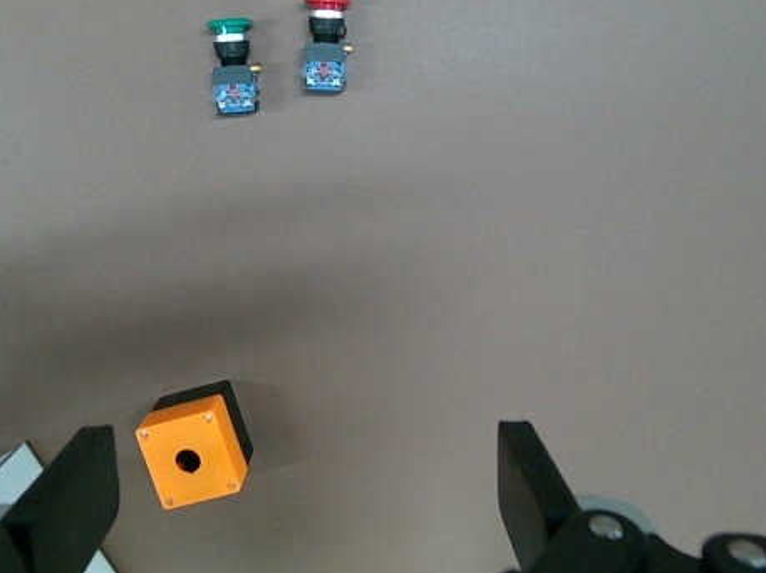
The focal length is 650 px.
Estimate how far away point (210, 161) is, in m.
0.58
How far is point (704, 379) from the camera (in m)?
0.59
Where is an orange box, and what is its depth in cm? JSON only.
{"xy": [196, 446], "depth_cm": 55.0}
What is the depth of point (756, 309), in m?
0.57
